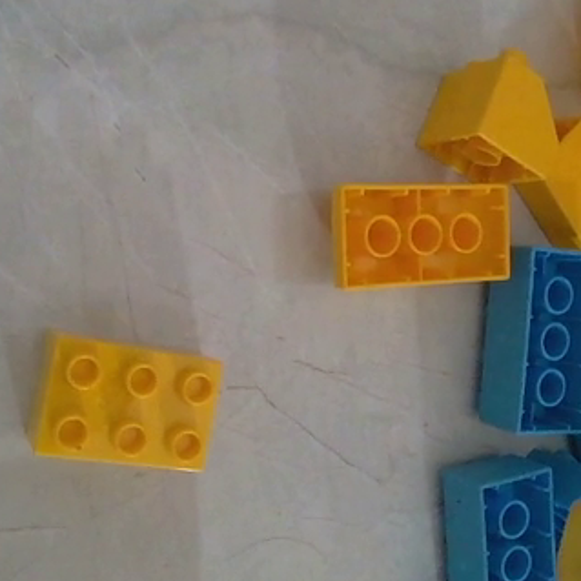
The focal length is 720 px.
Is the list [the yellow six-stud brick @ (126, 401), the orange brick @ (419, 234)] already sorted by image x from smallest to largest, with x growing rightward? yes
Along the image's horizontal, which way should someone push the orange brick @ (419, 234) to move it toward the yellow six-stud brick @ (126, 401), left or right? left
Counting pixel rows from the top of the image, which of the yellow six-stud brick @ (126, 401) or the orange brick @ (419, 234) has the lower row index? the orange brick
